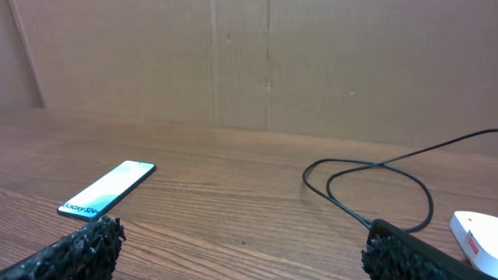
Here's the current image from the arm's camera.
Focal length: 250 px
TCP lateral offset to the phone (cm) = 25 left
forward reach from the gripper tips to the phone (cm) = 25
